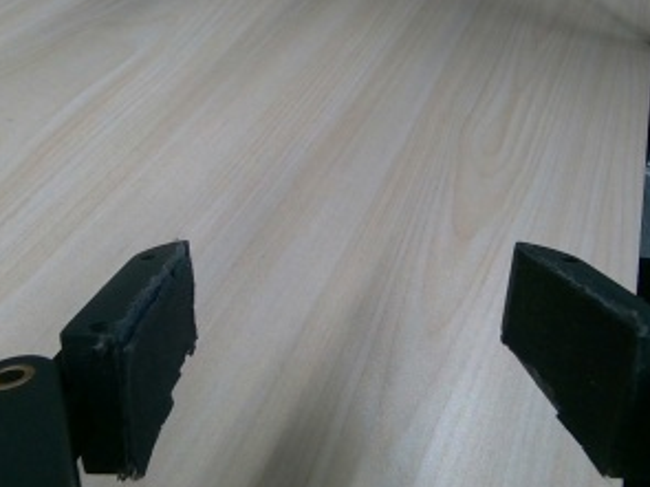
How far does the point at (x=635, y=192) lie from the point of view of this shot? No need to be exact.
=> 9in
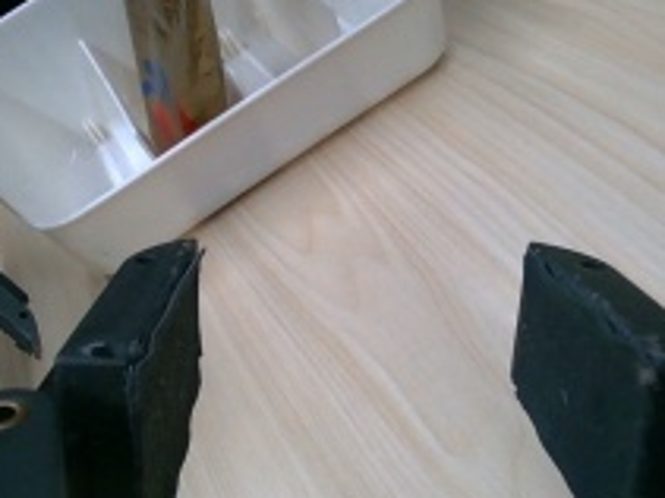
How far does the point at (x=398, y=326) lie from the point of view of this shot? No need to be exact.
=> 10in
